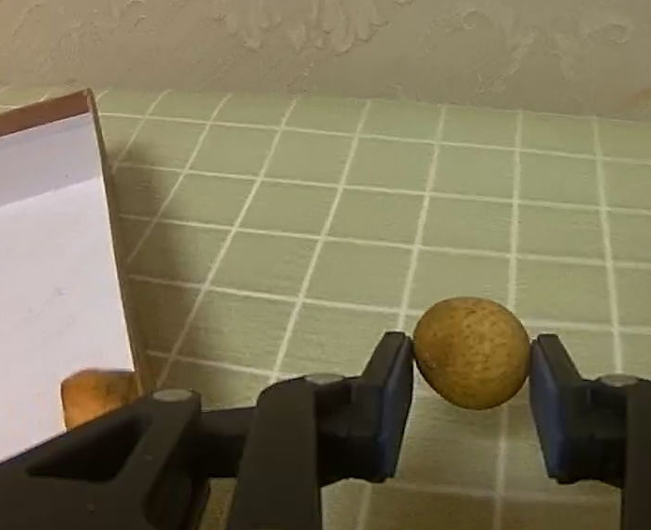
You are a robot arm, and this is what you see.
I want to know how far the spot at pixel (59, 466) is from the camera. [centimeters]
8.5 centimeters
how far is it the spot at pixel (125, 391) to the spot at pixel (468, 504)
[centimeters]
10.0 centimeters
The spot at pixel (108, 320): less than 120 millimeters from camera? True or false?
False
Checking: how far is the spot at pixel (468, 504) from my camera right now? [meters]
0.189 meters
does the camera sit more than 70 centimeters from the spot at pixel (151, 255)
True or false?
False
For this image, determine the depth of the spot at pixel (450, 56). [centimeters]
35.2 centimeters
